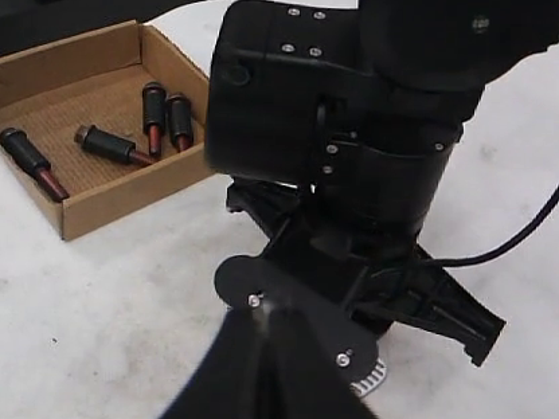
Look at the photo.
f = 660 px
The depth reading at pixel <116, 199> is 44.2 cm.
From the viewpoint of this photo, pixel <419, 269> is 33.4 cm away.
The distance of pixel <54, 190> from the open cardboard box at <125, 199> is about 5.2 cm.
